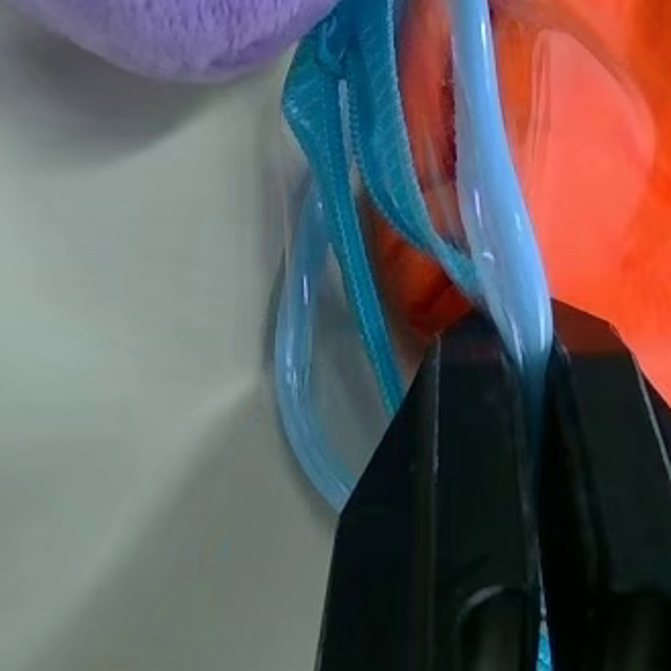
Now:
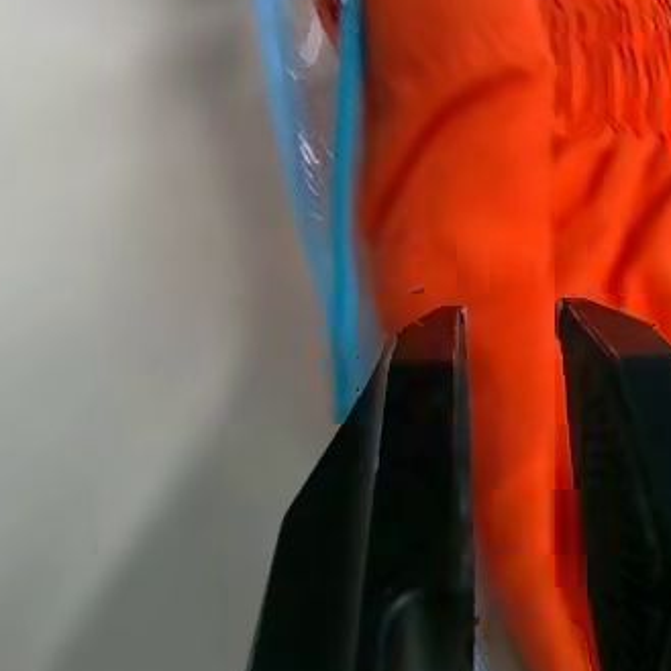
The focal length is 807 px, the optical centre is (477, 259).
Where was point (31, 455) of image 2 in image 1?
[61, 267]
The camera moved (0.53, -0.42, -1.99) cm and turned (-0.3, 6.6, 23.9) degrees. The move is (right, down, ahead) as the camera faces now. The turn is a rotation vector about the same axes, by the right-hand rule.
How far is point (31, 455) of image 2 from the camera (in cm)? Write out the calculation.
Same point in image 1: (61, 267)
Lens distortion: small
With the camera's turn undone = (61, 267) rotated by (0.3, -6.6, -23.9) degrees = (-20, 462)
Shift in x = -20 - 31 = -51 px
Pixels from centre = -20 - 477 = -497 px
Depth = (focal length * move right - pixels from centre * move ahead) / shift = (807 * 0.53 - (-497) * (-1.99)) / (-51) = (427.71 - 989.03) / (-51) = -561.32 / (-51) = 11.0 cm
